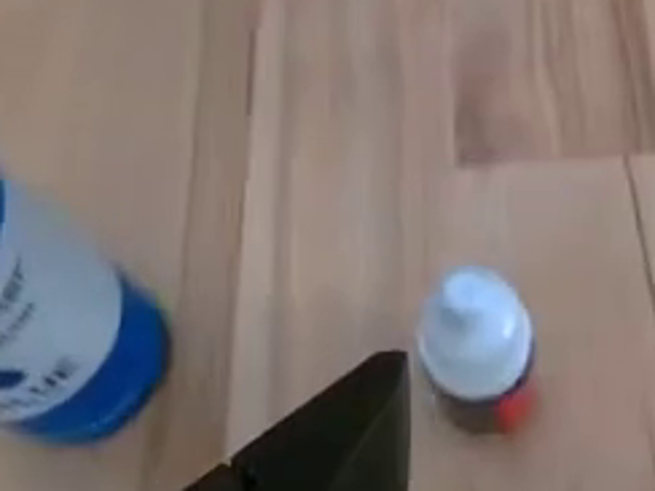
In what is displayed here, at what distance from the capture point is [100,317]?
0.492 ft

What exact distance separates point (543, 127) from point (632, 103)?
2.0 cm

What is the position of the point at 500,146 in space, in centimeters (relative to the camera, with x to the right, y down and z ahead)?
(3.7, -2.1, 18.0)

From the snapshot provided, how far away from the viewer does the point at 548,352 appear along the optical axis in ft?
0.524

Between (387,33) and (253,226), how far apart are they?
54 mm

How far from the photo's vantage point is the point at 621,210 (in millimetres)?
168

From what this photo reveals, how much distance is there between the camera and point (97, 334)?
5.89 inches

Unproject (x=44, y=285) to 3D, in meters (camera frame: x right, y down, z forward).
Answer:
(-0.039, 0.006, 0.134)

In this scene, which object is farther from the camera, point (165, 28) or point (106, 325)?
point (165, 28)

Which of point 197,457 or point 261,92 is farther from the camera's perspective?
point 261,92

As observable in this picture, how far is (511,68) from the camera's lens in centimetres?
18.7

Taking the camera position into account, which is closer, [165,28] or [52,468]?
[52,468]

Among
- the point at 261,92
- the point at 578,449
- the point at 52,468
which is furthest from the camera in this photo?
the point at 261,92

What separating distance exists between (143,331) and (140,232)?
0.102 feet

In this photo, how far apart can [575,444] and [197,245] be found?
3.38 inches

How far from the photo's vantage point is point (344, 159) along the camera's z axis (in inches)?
7.33

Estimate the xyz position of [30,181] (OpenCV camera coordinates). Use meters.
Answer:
(-0.062, -0.014, 0.201)

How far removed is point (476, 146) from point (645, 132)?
3.6cm

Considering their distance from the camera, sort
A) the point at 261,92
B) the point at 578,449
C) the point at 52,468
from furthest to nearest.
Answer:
the point at 261,92 > the point at 52,468 > the point at 578,449

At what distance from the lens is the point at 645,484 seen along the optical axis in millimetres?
146

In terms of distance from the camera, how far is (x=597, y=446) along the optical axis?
15.1 centimetres

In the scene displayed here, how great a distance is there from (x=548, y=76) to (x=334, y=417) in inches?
4.76

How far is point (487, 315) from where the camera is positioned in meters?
0.122
